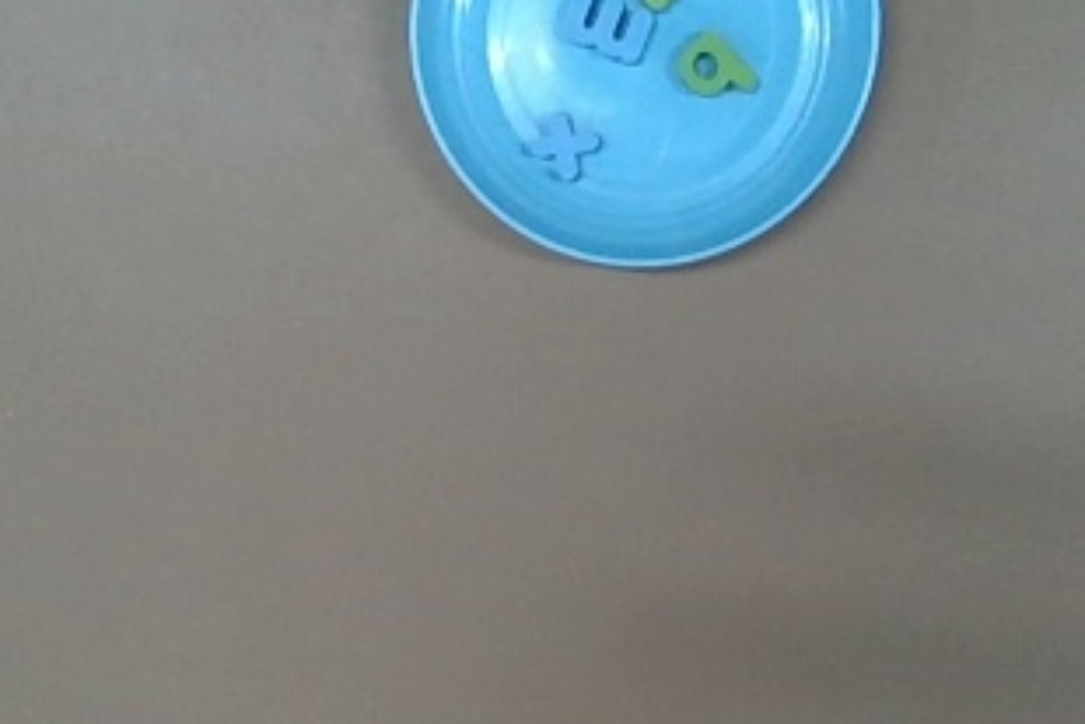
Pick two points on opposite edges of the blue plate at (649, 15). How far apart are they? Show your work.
Actual span: about 20.0 cm
Edge pixels: (411, 24), (880, 24)
Span in the image = 880 - 411 = 469 px
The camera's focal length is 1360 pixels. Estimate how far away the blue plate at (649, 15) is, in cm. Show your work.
Distance = focal length * actual span / span in the image = 1360 * 20.0 / 469 = 58.0 cm
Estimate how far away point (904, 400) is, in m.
0.626
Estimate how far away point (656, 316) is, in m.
0.623
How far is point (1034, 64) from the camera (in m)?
0.597
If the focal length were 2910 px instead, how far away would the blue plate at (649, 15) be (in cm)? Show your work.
Distance = focal length * actual span / span in the image = 2910 * 20.0 / 469 = 124.1 cm
